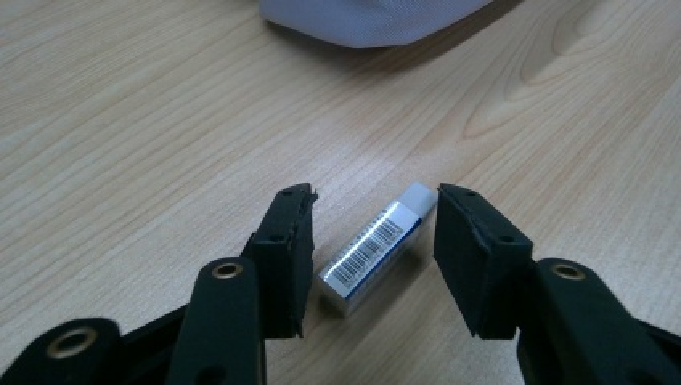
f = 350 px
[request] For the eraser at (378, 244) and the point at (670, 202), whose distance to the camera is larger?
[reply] point at (670, 202)
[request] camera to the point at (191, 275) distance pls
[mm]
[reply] 112
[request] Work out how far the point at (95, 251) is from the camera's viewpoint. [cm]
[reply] 11.6
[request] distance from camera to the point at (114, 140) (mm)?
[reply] 141
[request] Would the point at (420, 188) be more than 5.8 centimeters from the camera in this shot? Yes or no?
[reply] Yes
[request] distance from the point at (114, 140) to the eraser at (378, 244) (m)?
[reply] 0.115
